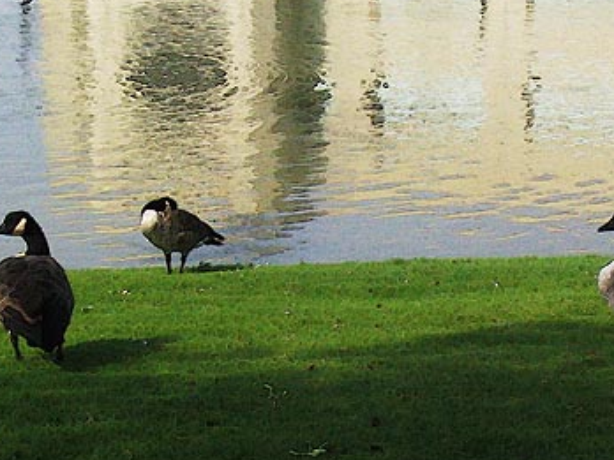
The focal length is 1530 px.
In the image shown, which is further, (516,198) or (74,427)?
(516,198)

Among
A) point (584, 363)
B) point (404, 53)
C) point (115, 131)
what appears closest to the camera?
point (584, 363)

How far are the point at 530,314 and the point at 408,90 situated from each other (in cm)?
2840

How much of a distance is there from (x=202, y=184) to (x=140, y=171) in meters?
1.80

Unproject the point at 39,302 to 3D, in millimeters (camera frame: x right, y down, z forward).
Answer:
(-2210, 598, 12616)

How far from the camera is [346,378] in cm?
1280

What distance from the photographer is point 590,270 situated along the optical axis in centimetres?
1937

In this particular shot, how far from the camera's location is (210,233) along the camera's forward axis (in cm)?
1996

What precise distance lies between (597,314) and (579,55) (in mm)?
36523

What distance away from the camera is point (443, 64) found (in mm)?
48786

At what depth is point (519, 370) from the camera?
1300cm

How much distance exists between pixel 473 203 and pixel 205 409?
18979 millimetres

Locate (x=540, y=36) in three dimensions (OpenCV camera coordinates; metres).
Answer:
(8.51, -7.06, 55.68)

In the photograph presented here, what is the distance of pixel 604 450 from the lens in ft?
36.3

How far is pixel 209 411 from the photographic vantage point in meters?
11.8

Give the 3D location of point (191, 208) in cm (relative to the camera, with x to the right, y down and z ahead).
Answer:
(-219, -40, 2890)

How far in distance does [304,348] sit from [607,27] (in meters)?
46.1

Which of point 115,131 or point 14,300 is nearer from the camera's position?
point 14,300

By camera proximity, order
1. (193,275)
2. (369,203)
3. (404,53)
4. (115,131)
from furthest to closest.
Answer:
1. (404,53)
2. (115,131)
3. (369,203)
4. (193,275)

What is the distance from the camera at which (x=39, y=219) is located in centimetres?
2804

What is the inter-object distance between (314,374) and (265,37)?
141 feet

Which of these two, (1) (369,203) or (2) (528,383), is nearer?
(2) (528,383)

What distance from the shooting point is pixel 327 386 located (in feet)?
40.9
